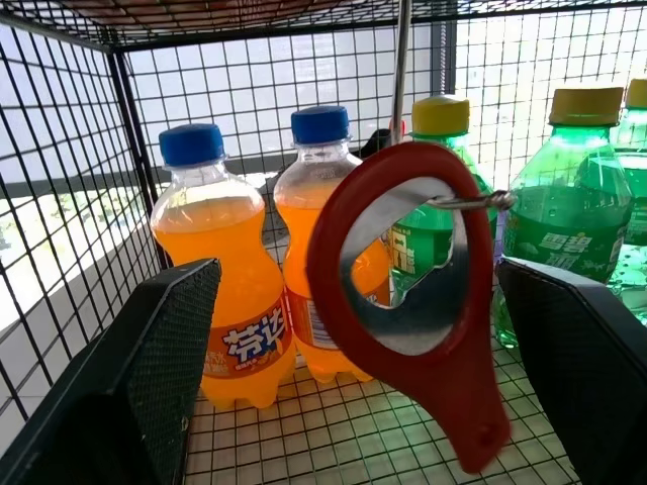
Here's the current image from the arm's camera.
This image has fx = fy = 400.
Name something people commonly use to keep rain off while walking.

An umbrella

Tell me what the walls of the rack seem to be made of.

Black metal wire mesh

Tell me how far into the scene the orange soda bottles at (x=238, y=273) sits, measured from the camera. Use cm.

approx. 21.3 centimetres

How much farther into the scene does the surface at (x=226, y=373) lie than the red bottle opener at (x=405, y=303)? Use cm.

approx. 14.6 centimetres

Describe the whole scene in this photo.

A black wire mesh rack holds plastic bottles of orange and green drinks. A red-framed bottle opener hangs in front of them, held by a wire. Dark gripper fingers reach in from the left and right edges.

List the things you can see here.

There are orange and green drink bottles, a hanging bottle opener, a wire mesh rack and two black gripper fingers.

